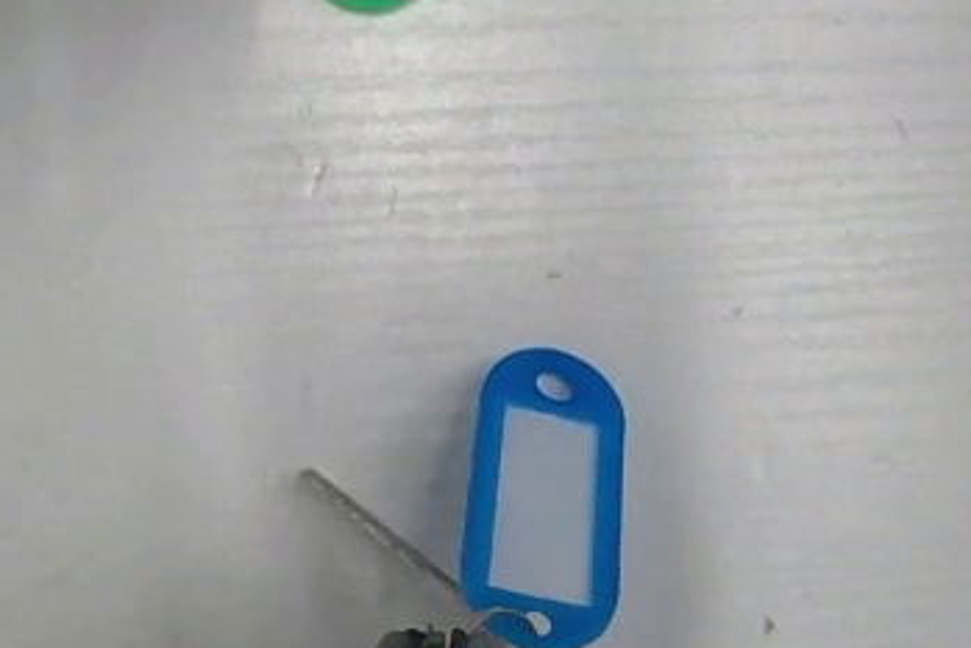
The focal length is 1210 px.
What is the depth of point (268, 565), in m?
0.186
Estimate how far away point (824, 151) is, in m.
0.177
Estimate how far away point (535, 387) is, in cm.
17.7
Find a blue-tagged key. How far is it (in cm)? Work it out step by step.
Position in the image: (546, 460)
Edge pixels: (472, 498), (623, 503)
Apparent size = sqrt((623 - 472)^2 + (503 - 498)^2) = 151 px
Real size: about 2.2 cm
Distance from the camera = focal length * real size / apparent size = 1210 * 2.2 / 151 = 17.6 cm
